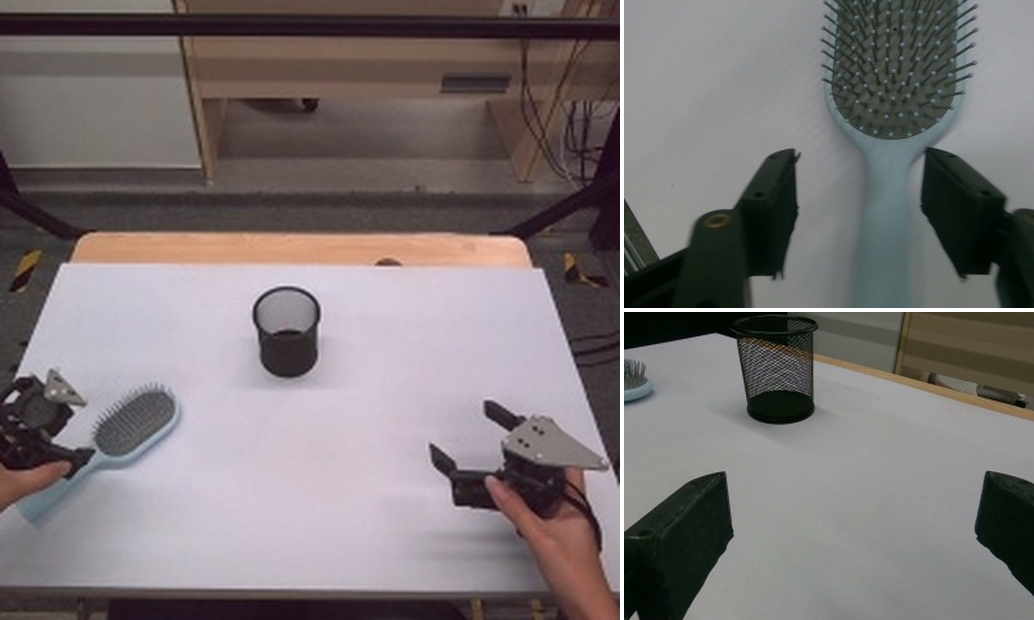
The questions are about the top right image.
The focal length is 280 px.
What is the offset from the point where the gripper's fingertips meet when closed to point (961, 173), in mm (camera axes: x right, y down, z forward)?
(28, -2, -32)

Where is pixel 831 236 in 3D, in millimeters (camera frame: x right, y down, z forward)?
(2, 47, 159)

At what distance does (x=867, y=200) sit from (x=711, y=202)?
0.321 ft

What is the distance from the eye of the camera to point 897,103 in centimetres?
14.5

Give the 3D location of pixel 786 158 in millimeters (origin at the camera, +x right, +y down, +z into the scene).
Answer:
(-15, 2, 95)

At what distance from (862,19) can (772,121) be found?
3.02 inches

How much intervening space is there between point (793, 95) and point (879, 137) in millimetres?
60

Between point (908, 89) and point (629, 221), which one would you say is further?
point (629, 221)

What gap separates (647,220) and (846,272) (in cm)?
13.3

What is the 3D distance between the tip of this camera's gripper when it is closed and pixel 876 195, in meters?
0.035

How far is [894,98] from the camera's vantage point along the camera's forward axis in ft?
0.475

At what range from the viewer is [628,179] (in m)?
0.188

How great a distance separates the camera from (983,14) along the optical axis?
0.152 meters

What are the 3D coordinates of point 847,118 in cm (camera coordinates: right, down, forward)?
(1.0, -1.9, 15.0)

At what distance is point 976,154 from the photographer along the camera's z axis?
0.147 m

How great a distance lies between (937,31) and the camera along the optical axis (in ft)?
0.433

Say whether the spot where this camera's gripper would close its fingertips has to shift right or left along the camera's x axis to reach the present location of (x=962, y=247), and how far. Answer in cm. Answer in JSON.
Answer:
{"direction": "right", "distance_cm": 2.7}

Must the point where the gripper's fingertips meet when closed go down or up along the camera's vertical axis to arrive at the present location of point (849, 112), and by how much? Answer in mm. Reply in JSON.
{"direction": "up", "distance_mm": 30}

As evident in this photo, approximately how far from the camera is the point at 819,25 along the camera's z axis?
0.170m

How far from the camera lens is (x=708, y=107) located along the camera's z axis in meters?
0.180

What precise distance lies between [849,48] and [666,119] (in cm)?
12.9

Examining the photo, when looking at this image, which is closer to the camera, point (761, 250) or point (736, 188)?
point (761, 250)

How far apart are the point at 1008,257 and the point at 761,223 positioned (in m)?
0.061

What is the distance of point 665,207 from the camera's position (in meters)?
0.180

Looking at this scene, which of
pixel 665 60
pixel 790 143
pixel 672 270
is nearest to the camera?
pixel 672 270

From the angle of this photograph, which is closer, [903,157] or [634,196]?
[903,157]

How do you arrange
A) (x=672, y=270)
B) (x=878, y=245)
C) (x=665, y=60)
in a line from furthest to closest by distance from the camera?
(x=665, y=60), (x=878, y=245), (x=672, y=270)
